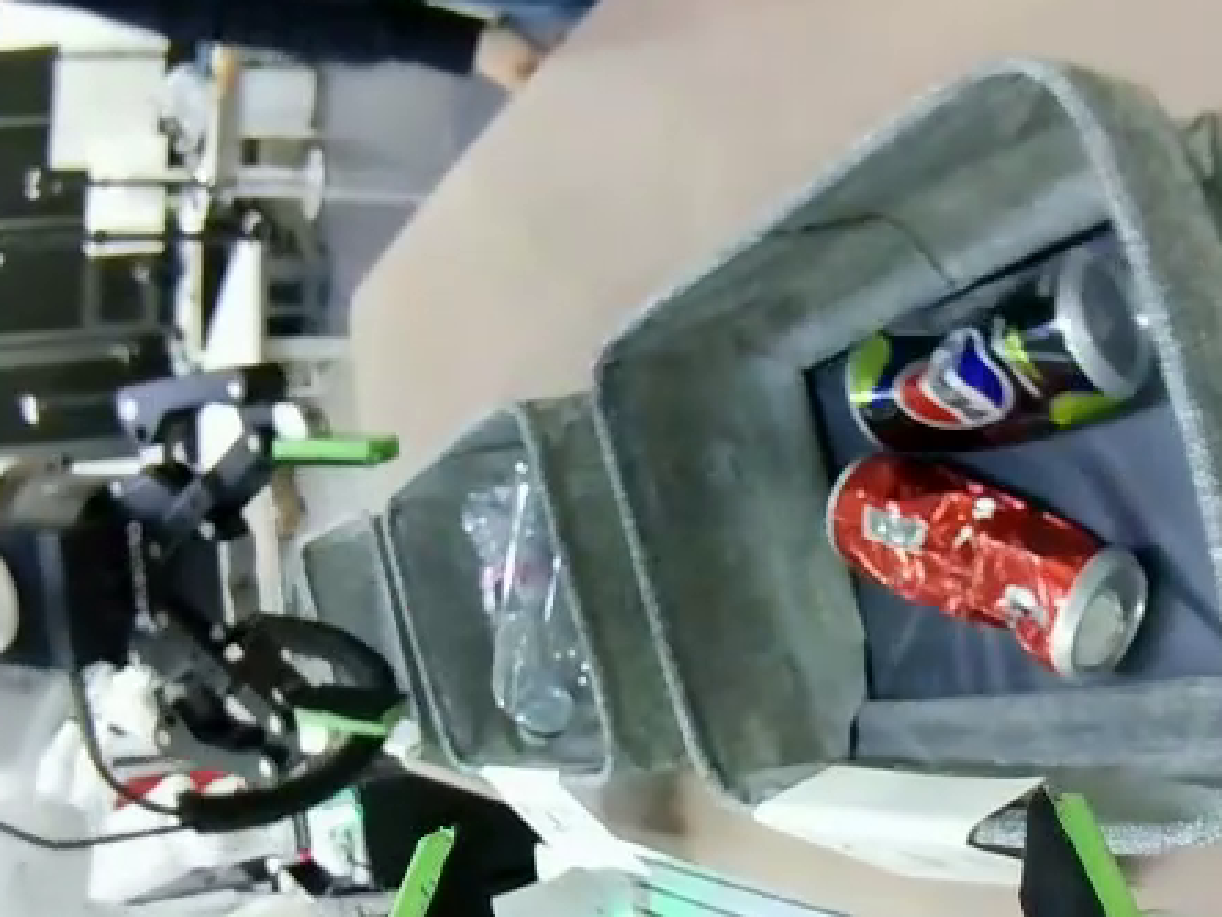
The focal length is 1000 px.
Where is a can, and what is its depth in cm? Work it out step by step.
Pixel: (953, 543)
Edges: (956, 617), (1016, 496)
Span in pixels = √((1016 - 956)² + (617 - 496)²) = 135 px
Physical span ≈ 5.1 cm
Distance from the camera = focal length · physical span / span in pixels = 1000 · 5.1 / 135 = 37.8 cm
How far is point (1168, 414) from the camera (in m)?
0.33
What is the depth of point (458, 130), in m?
3.29
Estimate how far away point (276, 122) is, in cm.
402.7
